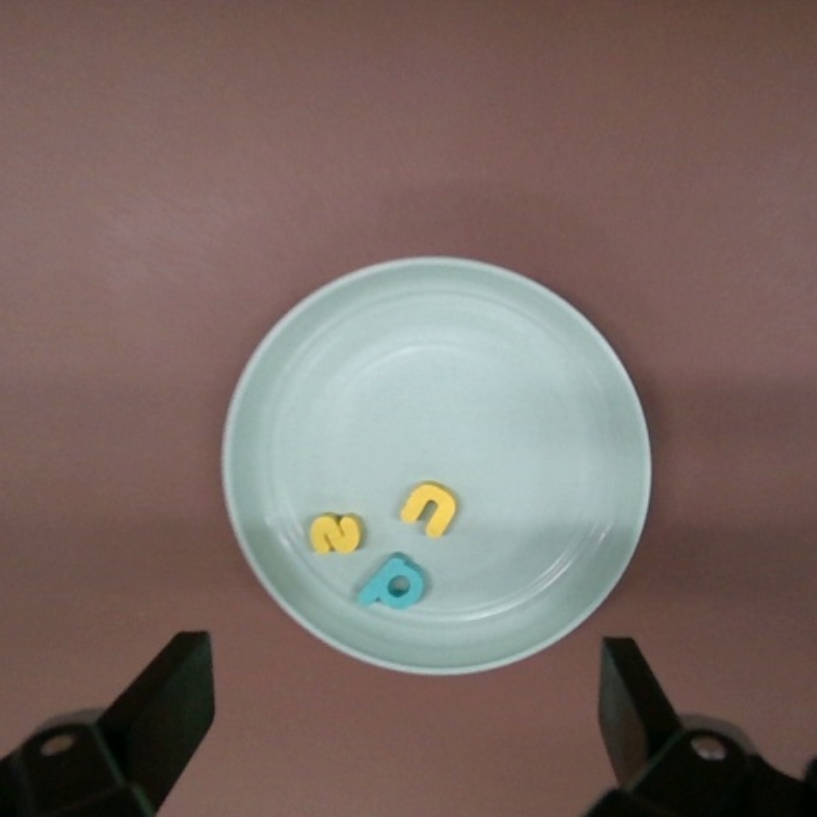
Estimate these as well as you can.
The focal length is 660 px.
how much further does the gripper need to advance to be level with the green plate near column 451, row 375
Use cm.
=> 16.4
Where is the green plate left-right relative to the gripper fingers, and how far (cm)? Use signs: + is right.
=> 1.1
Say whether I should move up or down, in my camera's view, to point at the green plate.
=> up
